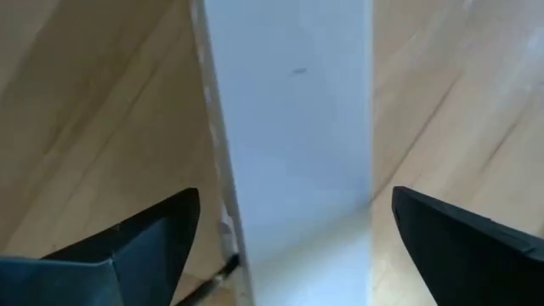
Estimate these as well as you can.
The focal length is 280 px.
So how far is the surface at <472, 69> from the surface at <458, 184> (meters)? Roughly is fine. 0.08
Need to know the nearer one: the surface at <484, 107> or the surface at <130, 273>. surface at <130, 273>
The surface at <484, 107> from the surface at <130, 273>, distance (meters)? Roughly is fine. 0.22
I need the depth offset of the surface at <458, 184> relative to the surface at <164, 169>, please. Answer in meters. Roughly is fine. 0.07
I want to know how far the surface at <216, 248> is from the surface at <403, 56>. Answer in meters. Roughly is fine. 0.15
